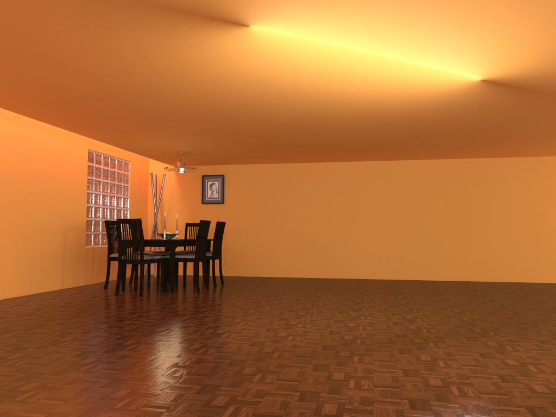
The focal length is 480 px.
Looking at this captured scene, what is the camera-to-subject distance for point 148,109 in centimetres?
417

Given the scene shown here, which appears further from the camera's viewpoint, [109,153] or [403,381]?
[109,153]

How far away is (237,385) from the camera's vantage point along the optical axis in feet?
6.72

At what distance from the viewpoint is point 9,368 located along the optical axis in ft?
7.49

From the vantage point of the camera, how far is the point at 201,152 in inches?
249

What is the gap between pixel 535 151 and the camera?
619 centimetres

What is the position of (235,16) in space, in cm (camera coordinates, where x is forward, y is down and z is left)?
(238, -95, 21)

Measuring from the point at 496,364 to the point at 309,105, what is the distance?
2.43 meters

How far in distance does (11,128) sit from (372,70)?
3.68 metres

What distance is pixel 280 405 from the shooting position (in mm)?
1808

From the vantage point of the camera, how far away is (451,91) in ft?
11.8

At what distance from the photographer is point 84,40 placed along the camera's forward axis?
2.68 metres

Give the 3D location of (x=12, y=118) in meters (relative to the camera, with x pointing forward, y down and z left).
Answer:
(4.83, -0.91, 2.66)

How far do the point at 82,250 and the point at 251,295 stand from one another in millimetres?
2348

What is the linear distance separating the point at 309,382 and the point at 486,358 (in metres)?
1.04

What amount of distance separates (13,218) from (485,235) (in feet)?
19.2

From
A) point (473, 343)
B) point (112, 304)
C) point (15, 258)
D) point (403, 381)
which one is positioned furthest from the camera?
point (15, 258)

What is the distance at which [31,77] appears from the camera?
3.31 meters

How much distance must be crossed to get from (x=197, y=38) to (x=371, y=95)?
62.1 inches

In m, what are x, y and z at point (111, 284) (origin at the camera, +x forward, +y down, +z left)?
(6.13, 0.97, 2.12)

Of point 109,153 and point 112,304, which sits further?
point 109,153

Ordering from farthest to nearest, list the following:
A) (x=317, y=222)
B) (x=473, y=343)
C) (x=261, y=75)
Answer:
(x=317, y=222), (x=261, y=75), (x=473, y=343)

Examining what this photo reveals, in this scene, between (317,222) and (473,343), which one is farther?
(317,222)
